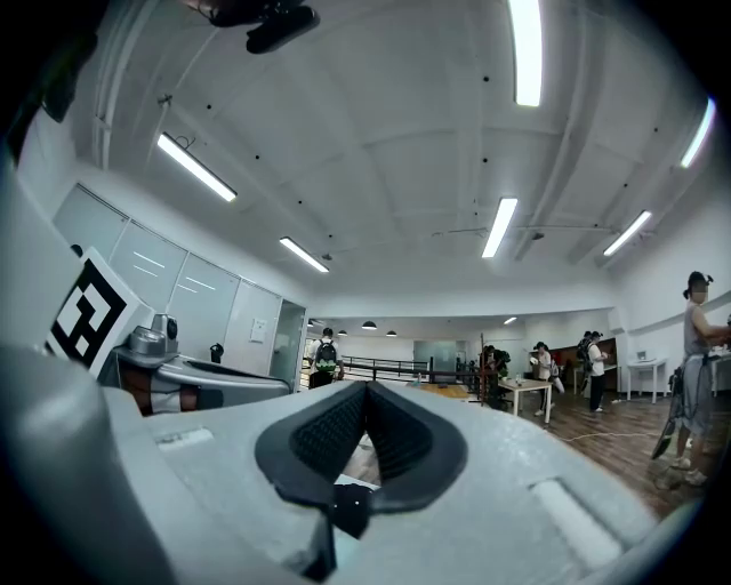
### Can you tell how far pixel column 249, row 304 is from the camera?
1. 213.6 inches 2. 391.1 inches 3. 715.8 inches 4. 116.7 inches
4.

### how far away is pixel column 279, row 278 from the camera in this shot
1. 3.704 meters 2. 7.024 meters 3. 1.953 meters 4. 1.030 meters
1.

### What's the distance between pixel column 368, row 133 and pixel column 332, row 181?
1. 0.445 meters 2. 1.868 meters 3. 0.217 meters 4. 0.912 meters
4.

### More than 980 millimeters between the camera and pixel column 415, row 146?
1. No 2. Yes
2.

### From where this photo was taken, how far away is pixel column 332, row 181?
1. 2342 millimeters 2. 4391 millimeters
1.

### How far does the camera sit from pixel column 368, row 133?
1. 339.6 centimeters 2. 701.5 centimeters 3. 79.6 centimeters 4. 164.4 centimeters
4.

